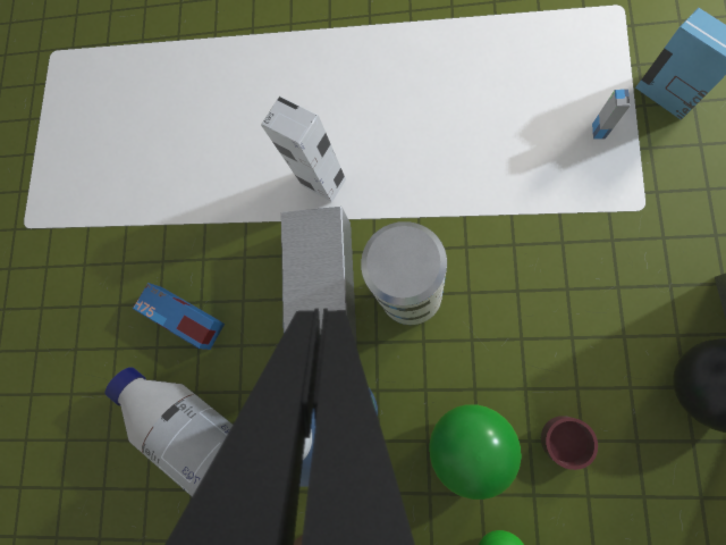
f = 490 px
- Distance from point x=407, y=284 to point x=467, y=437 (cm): 12
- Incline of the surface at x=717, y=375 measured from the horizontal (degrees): 38
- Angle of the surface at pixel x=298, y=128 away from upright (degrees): 89
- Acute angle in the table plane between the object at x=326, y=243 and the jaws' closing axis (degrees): 88
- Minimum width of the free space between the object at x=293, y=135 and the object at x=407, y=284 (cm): 9
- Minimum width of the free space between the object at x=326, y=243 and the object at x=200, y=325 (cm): 7
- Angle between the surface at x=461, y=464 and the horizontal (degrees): 23
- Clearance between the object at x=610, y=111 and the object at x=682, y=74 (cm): 4
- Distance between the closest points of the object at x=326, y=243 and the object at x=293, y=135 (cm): 2
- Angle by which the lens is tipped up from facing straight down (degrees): 14
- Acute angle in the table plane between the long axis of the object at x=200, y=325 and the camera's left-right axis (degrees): 29
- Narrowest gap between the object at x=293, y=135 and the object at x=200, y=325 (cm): 15
